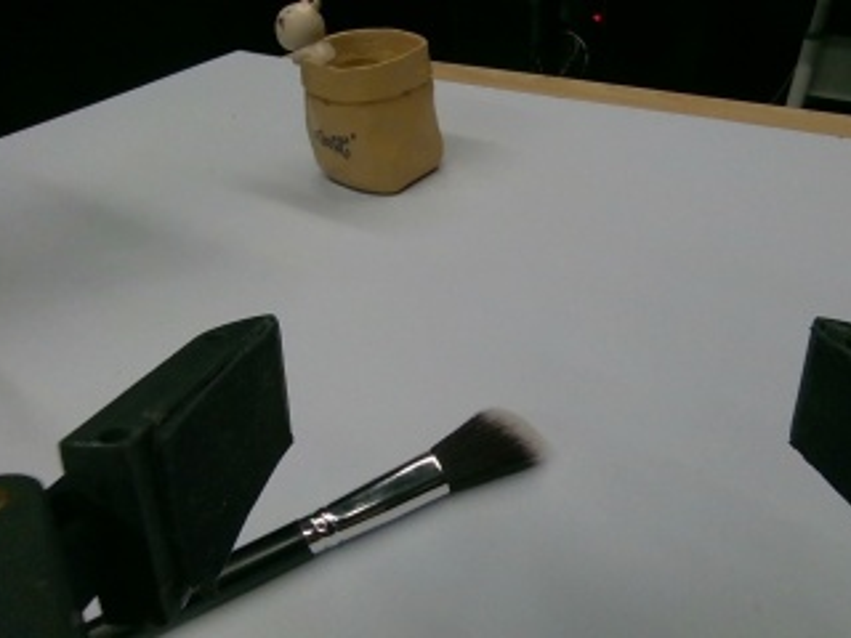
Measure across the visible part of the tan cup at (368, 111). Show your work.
True size ≈ 7.5 cm
Opposite edges: (306, 120), (432, 103)
Size in the image = sqrt((432 - 306)^2 + (120 - 103)^2) = 127 px
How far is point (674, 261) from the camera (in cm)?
27.7
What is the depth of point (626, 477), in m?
0.190
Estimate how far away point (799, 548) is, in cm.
16.7
